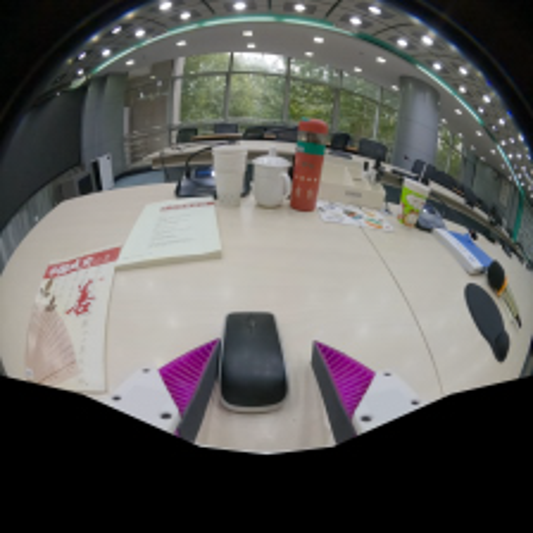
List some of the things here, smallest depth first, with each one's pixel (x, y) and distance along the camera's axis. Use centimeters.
1. white booklet: [167, 229], 35.7 cm
2. red bottle: [310, 146], 38.8 cm
3. white paper cup: [227, 158], 39.3 cm
4. white lidded mug: [229, 162], 40.0 cm
5. white paper cup: [229, 184], 43.6 cm
6. white lidded mug: [272, 186], 43.7 cm
7. sticker sheet: [360, 217], 49.4 cm
8. beige box: [339, 184], 53.5 cm

